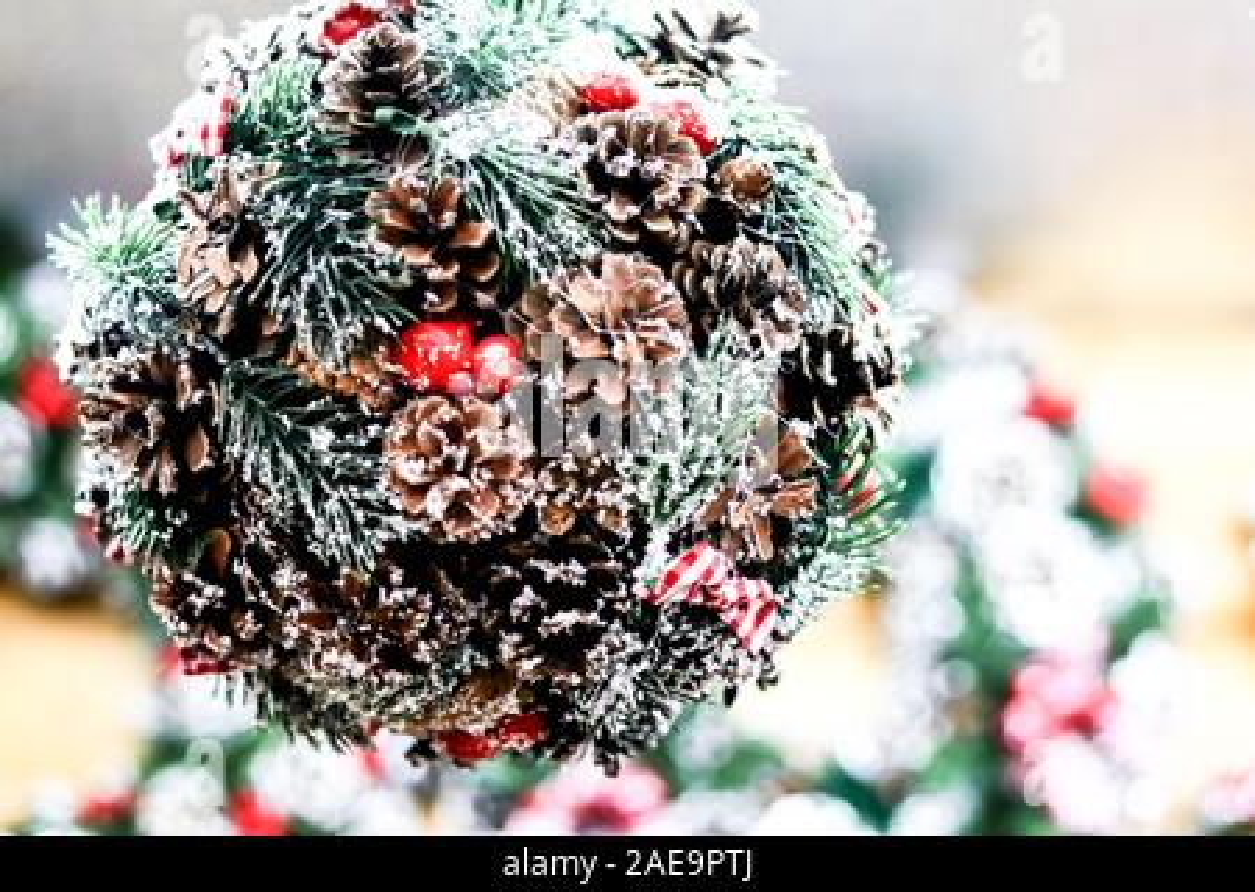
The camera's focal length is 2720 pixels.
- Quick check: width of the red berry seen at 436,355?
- Somewhere near 1.8 cm.
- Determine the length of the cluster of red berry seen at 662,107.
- It's 3.5 cm long.
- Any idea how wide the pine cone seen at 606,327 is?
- It's about 4.1 cm across.
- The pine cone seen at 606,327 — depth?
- Roughly 62.7 cm from the viewpoint.
